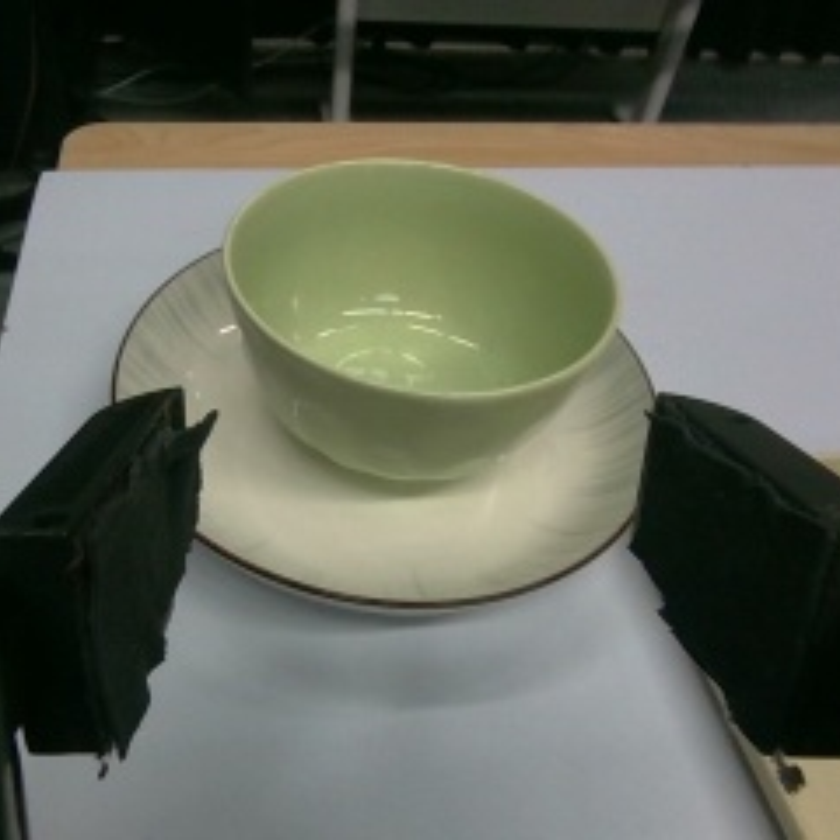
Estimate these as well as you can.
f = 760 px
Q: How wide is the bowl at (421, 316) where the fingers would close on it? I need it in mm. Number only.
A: 111
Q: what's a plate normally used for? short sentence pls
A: It's normally used for serving or holding food.
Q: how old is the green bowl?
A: Can't tell the bowl's age from a photo.
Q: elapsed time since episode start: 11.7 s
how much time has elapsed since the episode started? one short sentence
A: 11.7 s have elapsed since the episode started.
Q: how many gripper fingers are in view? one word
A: Two
